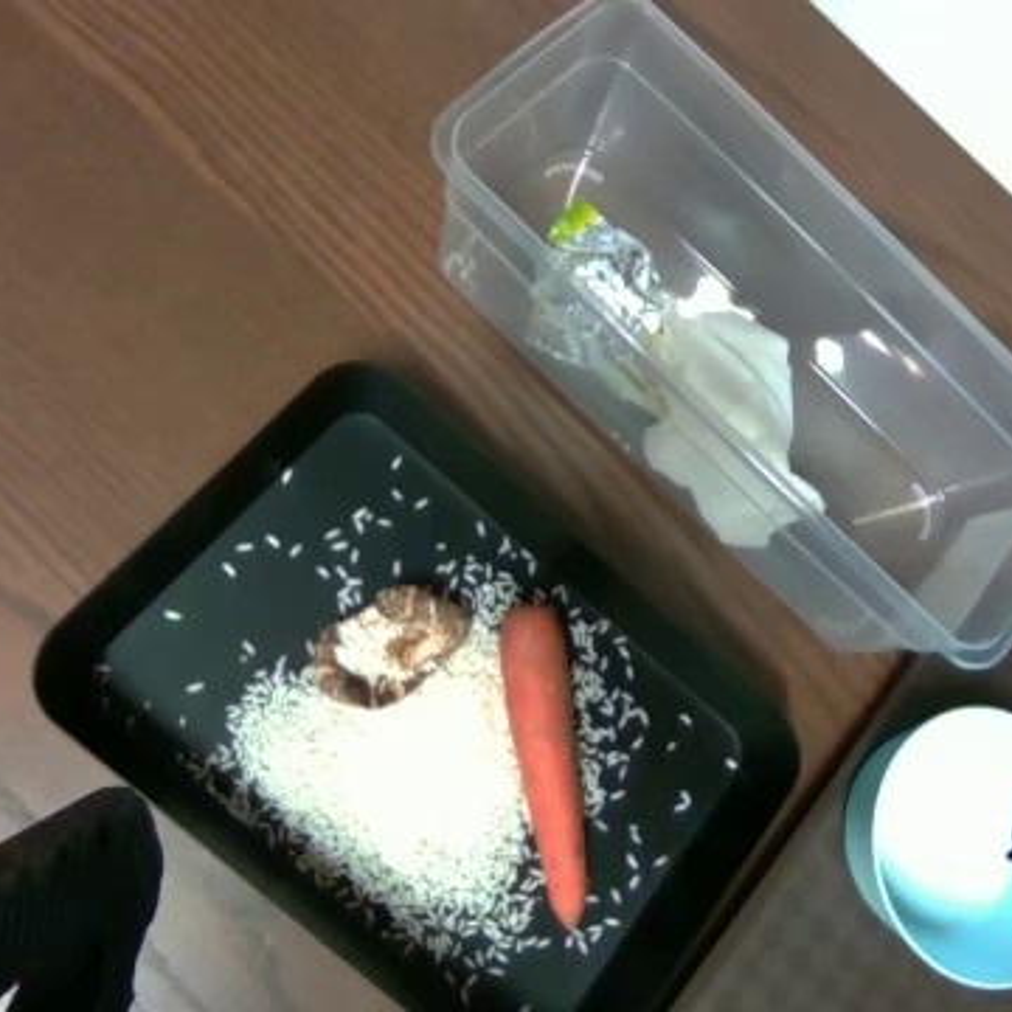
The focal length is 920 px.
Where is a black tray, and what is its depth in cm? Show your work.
Position in the image: (364, 439)
Opposite edges: (183, 508), (687, 952)
Apparent size = sqrt((687 - 183)^2 + (952 - 508)^2) = 672 px
Actual size: about 28.8 cm
Distance = focal length * actual size / apparent size = 920 * 28.8 / 672 = 39.4 cm
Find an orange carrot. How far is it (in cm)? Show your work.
Position in the image: (538, 673)
Opposite edges: (528, 609), (570, 930)
Apparent size = sqrt((570 - 528)^2 + (930 - 609)^2) = 324 px
Actual size: about 13.6 cm
Distance = focal length * actual size / apparent size = 920 * 13.6 / 324 = 38.6 cm
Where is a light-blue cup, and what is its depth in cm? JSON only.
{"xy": [943, 782], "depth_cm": 45.0}
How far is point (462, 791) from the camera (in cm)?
39.4
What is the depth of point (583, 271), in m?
0.420
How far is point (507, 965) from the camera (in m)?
0.384
